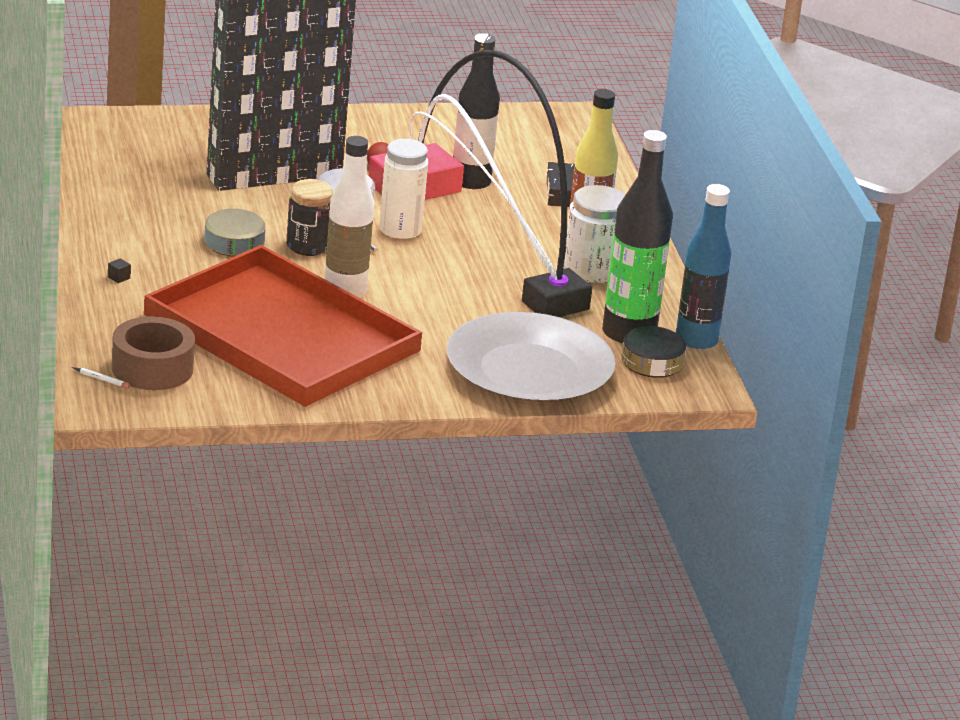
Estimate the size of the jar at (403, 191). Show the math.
True span ≈ 14.5 cm
Edge pixels: (399, 239), (408, 139)
Span in the image = √((408 - 399)² + (239 - 139)²) = 100 px
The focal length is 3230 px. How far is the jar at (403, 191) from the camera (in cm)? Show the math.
Distance from the camera = focal length · true span / span in the image = 3230 · 14.5 / 100 = 468.4 cm
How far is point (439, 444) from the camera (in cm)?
527.0
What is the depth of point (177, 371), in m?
4.190
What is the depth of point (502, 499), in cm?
514.7
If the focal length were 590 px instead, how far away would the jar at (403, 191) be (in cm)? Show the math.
Distance from the camera = focal length · true span / span in the image = 590 · 14.5 / 100 = 85.5 cm
